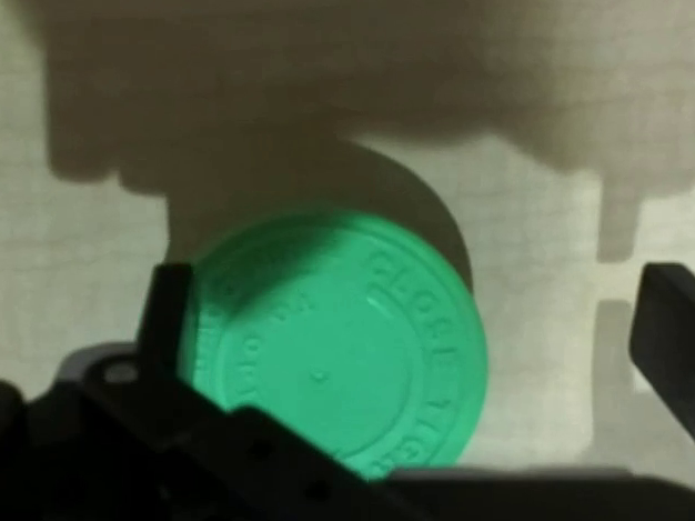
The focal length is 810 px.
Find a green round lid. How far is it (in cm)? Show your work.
Position in the image: (333, 339)
Endpoints: (198, 261), (482, 400)
Size in pixels = sqrt((482 - 198)^2 + (400 - 261)^2) = 316 px
True size ≈ 6.6 cm
Depth = focal length * true size / size in pixels = 810 * 6.6 / 316 = 16.9 cm
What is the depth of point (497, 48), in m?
0.177
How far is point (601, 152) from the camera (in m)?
0.182
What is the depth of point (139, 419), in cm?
10.4
